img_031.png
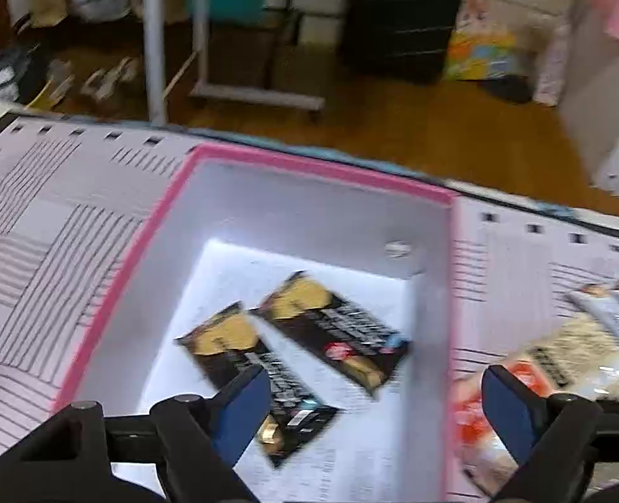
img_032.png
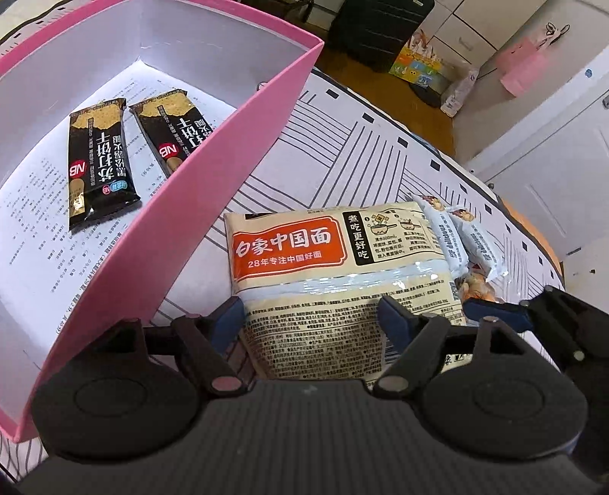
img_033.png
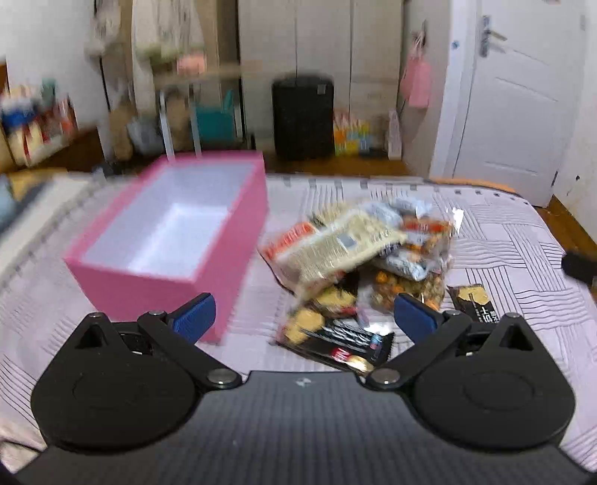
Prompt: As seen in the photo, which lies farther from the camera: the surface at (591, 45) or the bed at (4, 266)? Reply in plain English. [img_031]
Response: It would be the surface at (591, 45).

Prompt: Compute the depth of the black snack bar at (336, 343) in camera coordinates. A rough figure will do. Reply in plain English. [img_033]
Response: Close to 278 mm.

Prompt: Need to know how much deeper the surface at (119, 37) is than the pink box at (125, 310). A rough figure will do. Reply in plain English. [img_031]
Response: 1170 mm more distance.

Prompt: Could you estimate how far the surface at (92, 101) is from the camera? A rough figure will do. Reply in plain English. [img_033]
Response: I'd estimate 1302 mm.

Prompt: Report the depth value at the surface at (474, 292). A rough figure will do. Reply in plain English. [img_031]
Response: It's about 417 mm away.

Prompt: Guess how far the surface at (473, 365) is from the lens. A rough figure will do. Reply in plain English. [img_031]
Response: It's 365 mm away.

